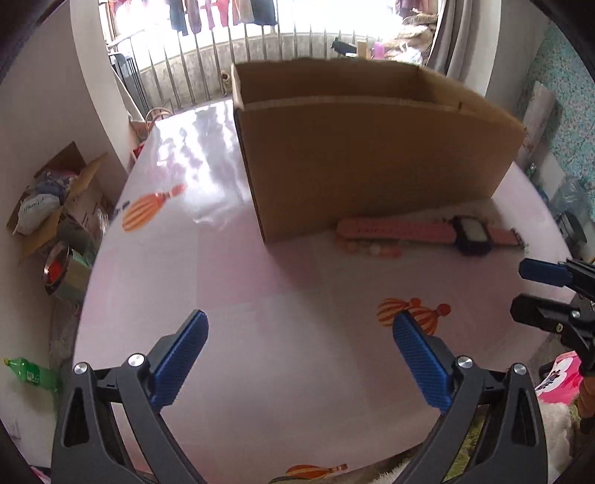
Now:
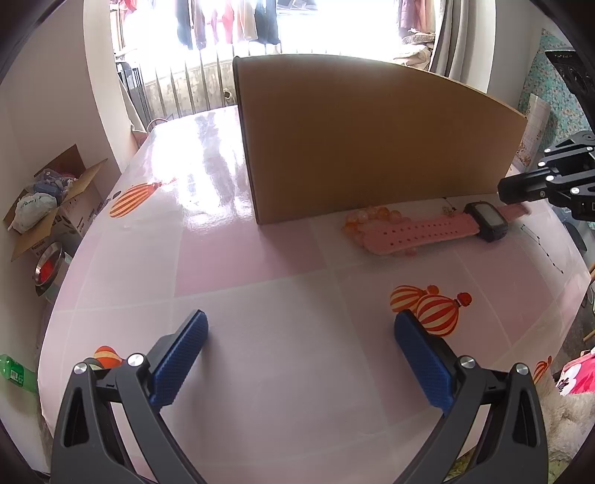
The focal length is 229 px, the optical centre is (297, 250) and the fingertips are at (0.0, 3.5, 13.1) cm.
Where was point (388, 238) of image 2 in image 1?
[380, 253]
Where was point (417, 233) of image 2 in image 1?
[406, 248]
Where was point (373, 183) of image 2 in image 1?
[366, 203]
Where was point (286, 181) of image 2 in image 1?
[287, 207]
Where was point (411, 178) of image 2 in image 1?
[402, 196]
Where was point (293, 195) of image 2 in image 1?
[295, 217]
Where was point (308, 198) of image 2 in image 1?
[308, 219]
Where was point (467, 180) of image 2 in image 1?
[460, 191]
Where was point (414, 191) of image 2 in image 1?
[405, 206]
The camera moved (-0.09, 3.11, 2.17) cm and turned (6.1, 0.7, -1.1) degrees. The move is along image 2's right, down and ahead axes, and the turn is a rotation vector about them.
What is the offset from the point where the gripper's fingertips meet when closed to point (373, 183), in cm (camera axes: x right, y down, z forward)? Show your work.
Match in image 1: (366, 203)
Lens distortion: small
Corrected for the turn = (366, 203) rotated by (-6.1, -0.7, 1.1) degrees = (363, 229)
Disparity in y = 229 - 183 = 46 px
Pixels from centre = 229 - 250 = -21 px
Depth = (focal length * move down - pixels from centre * move ahead) / disparity = (229 * 3.11 - (-21) * 2.17) / 46 = (712.19 - (-45.57)) / 46 = 757.76 / 46 = 16.5 cm
Right of the camera ~ 5.9 cm
Down from the camera ~ -5.1 cm
From the fingertips = (right, down, depth) - fingertips = (5.9, -5.1, 16.5) - (0.0, 3.5, 13.1) = (5.9, -8.6, 3.4) cm
Between the fingers? no
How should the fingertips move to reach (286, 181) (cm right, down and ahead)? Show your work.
Match in image 1: (287, 207)
Lens distortion: small
Corrected for the turn = (287, 207) rotated by (-6.1, -0.7, 1.1) degrees = (285, 232)
Disparity in y = 232 - 181 = 51 px
Pixels from centre = 232 - 250 = -18 px
Depth = (focal length * move down - pixels from centre * move ahead) / disparity = (229 * 3.11 - (-18) * 2.17) / 51 = (712.19 - (-39.06)) / 51 = 751.25 / 51 = 14.7 cm
Right of the camera = (x - centre x) * depth / focal length = (286 - 297) * 14.7 / 229 = -0.7 cm
Down from the camera = (y - centre y) * depth / focal length = (181 - 250) * 14.7 / 229 = -4.4 cm
From the fingertips = (right, down, depth) - fingertips = (-0.7, -4.4, 14.7) - (0.0, 3.5, 13.1) = (-0.7, -7.9, 1.6) cm
Between the fingers? no
